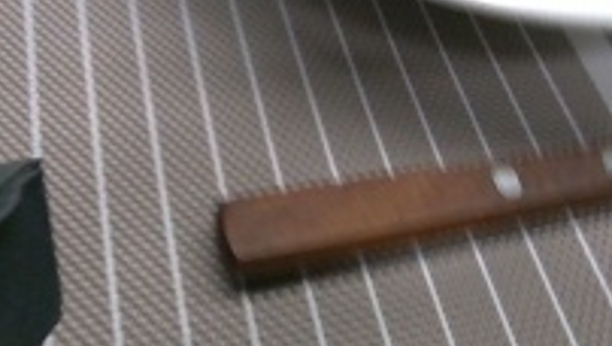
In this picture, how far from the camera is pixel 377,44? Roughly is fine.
Around 17 cm
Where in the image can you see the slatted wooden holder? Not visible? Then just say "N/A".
N/A
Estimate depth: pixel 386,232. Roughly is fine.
Around 14 cm
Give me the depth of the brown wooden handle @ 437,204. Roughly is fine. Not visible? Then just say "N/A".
Around 14 cm
